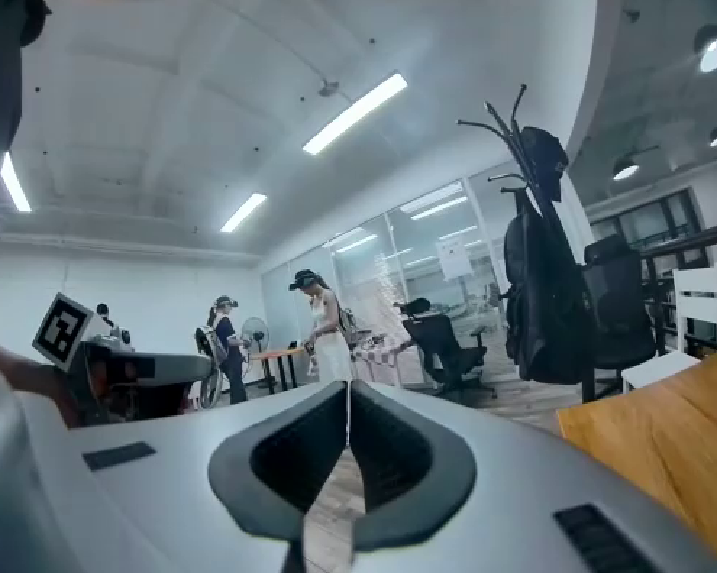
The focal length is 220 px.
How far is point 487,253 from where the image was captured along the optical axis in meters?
2.154

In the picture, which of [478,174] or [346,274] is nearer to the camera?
[478,174]

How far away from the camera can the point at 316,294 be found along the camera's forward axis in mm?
2010

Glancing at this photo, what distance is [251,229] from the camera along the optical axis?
440.2 centimetres

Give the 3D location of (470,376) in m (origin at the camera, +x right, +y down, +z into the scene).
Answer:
(1.158, 0.947, 2.072)

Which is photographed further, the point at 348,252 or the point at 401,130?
the point at 348,252

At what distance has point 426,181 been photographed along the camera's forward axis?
97.12 inches

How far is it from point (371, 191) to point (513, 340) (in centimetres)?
280.4

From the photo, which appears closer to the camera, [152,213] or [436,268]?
[436,268]

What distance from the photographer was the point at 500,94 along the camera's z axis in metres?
1.725

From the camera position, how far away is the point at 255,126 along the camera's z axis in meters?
2.291

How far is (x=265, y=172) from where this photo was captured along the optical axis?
3115mm

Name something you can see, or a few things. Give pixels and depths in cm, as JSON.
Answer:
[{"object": "backpack", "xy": [546, 294], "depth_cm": 45.9}, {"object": "rack", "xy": [513, 130], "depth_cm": 56.2}]

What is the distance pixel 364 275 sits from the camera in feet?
9.986

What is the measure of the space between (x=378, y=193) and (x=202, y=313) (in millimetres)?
3761

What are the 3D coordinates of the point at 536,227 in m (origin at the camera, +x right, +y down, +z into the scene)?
(0.497, -0.158, 0.504)

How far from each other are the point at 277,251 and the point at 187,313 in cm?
210.0

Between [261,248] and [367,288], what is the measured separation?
2.926 meters
